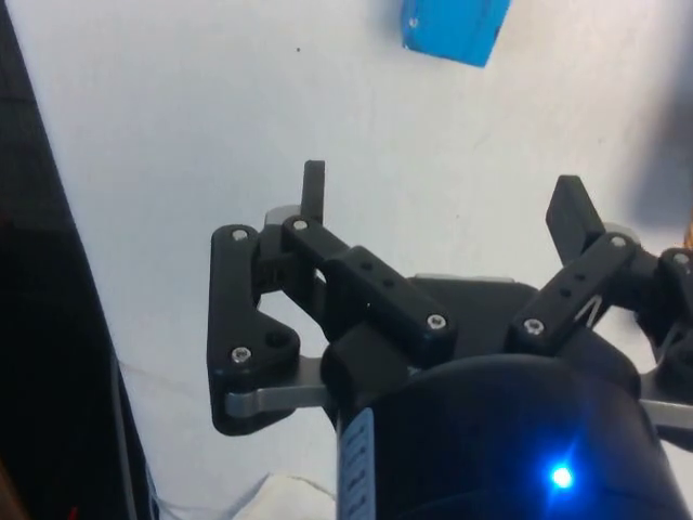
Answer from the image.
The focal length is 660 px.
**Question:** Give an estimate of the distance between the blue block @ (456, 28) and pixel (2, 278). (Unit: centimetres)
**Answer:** Approximately 142.3 cm.

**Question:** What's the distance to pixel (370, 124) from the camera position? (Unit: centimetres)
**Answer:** The camera is 45.4 cm from pixel (370, 124).

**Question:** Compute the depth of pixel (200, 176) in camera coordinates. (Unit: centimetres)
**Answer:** I'd estimate 48.7 cm.

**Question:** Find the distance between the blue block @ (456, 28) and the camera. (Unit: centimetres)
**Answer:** It's roughly 35.5 cm from the lens.

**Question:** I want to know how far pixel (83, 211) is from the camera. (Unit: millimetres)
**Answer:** Roughly 513 mm from the viewpoint.

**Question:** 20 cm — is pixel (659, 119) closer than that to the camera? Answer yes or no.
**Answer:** No

